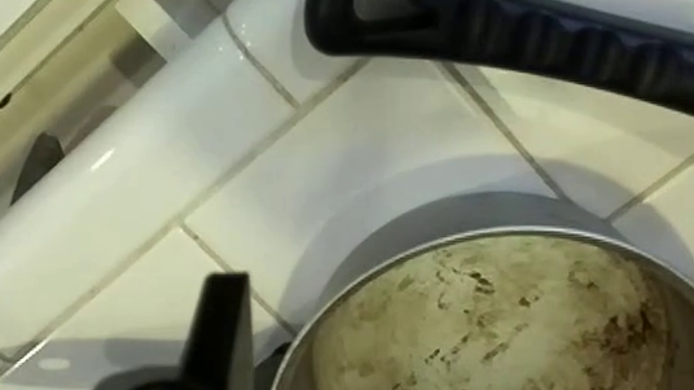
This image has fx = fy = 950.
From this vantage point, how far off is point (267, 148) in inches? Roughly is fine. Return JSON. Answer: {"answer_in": 13}
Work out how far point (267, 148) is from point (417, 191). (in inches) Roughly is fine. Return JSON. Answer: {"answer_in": 2}
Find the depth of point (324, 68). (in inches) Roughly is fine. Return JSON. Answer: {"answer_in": 13}
